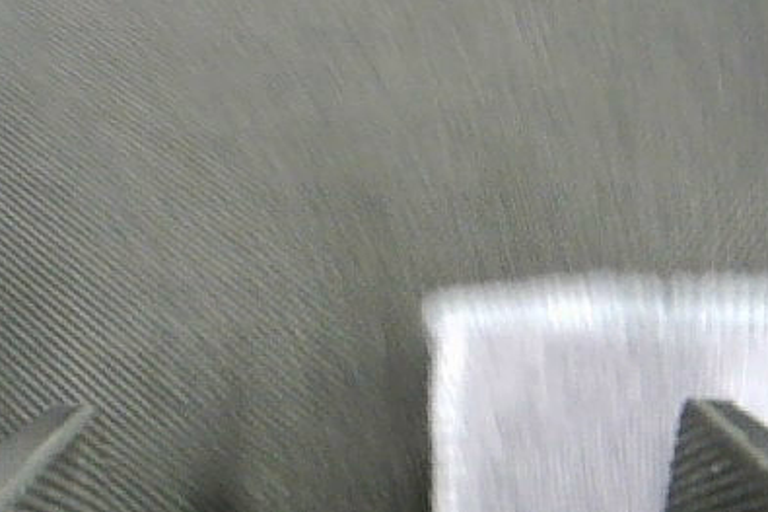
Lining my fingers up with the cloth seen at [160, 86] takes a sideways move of 6.0 centimetres left.
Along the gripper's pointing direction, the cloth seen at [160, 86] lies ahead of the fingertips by 15.8 centimetres.
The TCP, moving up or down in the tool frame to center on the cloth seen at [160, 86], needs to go 1.3 centimetres up.
